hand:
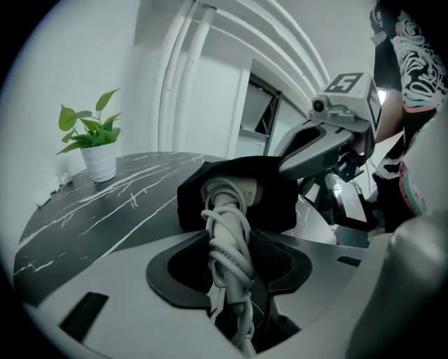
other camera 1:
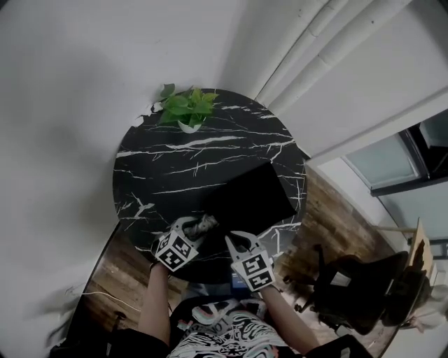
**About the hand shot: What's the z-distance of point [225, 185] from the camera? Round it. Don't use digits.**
Eleven centimetres.

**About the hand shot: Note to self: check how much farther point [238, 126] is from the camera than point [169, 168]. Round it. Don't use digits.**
Seventy-three centimetres.

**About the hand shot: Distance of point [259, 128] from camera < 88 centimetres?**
No.

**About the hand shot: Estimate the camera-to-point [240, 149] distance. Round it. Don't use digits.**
One hundred sixty-one centimetres.

